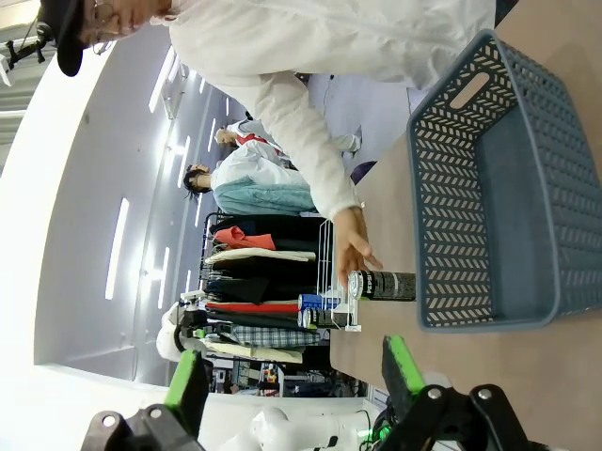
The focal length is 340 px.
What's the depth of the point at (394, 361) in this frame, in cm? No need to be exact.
12 cm.
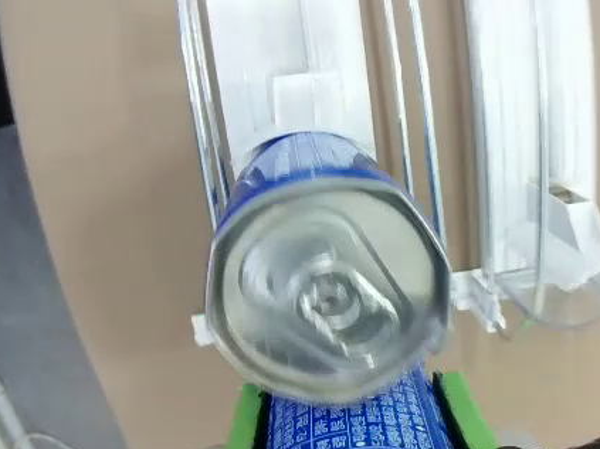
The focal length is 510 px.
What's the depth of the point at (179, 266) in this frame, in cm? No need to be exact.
25 cm.
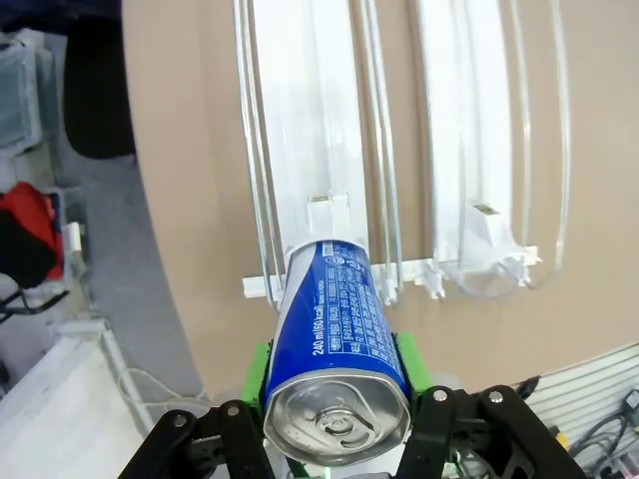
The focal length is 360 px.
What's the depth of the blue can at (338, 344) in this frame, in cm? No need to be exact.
11 cm.
